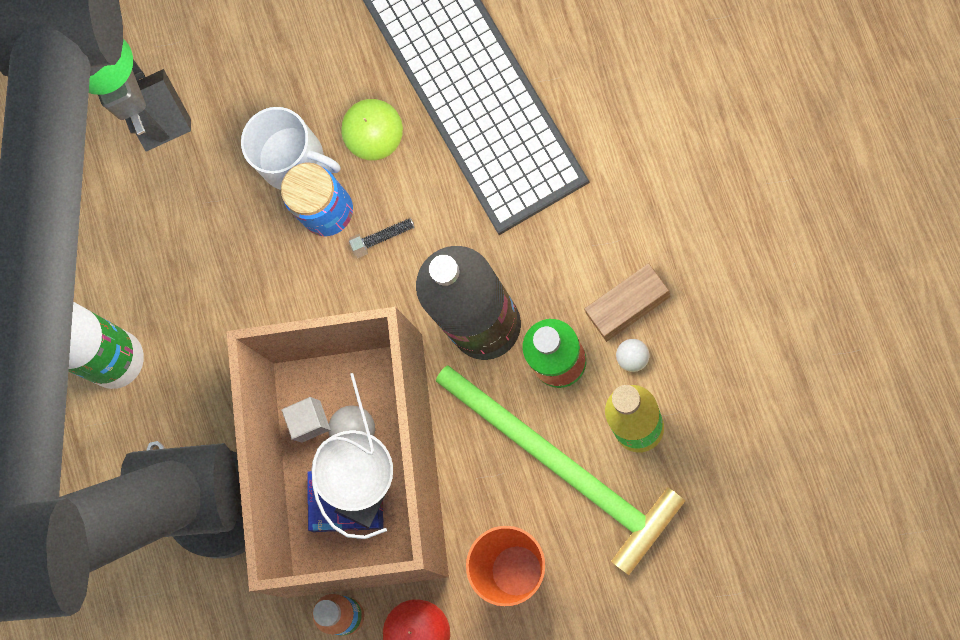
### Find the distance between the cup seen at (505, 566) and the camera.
2.15 meters

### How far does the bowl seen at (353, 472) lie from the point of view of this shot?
2.12 meters

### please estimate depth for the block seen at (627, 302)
2.15 meters

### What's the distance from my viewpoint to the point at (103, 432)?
2.26 meters

